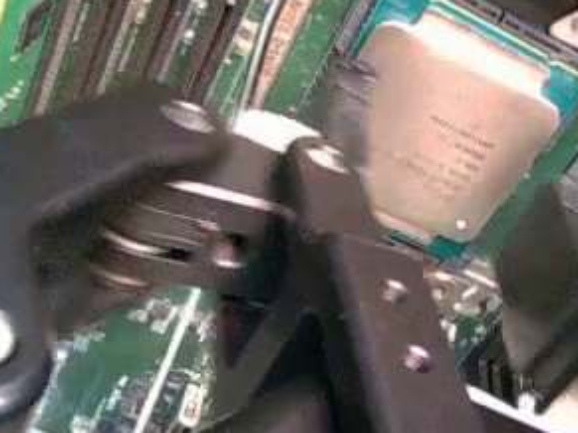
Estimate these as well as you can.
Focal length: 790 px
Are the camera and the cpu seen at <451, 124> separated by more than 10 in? nope
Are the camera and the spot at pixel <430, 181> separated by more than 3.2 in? yep
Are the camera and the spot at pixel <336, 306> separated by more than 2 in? yep
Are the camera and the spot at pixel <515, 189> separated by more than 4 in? yep
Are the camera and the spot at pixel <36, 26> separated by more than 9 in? nope
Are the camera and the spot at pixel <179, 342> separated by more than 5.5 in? yep
